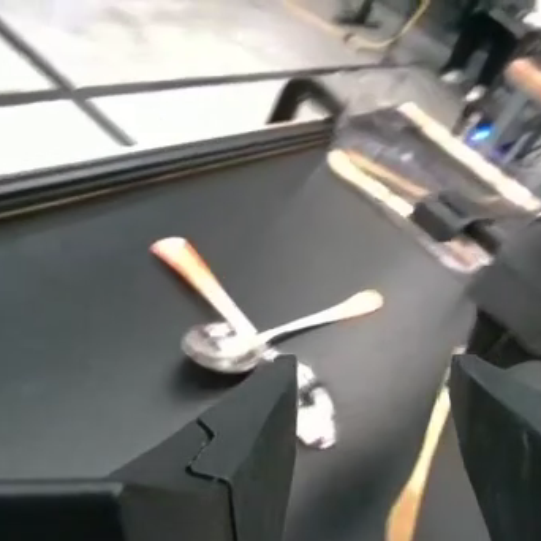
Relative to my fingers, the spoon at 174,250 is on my left.
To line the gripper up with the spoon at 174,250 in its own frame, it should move 130 millimeters to the left and 51 millimeters down.
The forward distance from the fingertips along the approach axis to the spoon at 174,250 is 283 millimeters.
